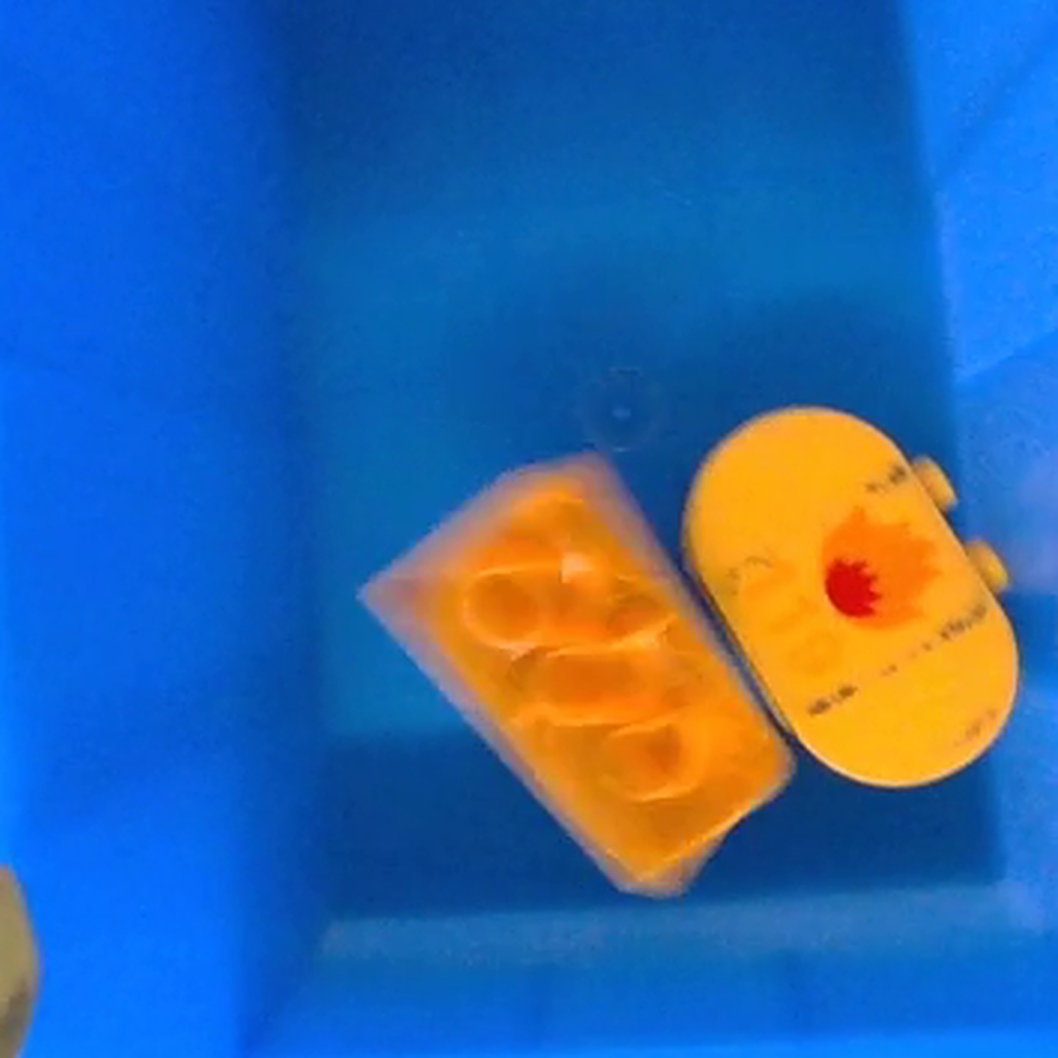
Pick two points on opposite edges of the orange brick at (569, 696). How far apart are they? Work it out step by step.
True size ≈ 3.7 cm
Edge pixels: (500, 756), (686, 596)
Size in pixels = sqrt((686 - 500)^2 + (756 - 596)^2) = 245 px
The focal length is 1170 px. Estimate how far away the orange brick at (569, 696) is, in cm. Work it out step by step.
Distance from the camera = focal length * true size / size in pixels = 1170 * 3.7 / 245 = 17.7 cm
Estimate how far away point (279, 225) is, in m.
0.227
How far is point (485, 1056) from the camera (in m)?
0.168
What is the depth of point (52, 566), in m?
0.133
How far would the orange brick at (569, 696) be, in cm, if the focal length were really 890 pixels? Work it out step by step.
Distance from the camera = focal length * true size / size in pixels = 890 * 3.7 / 245 = 13.4 cm
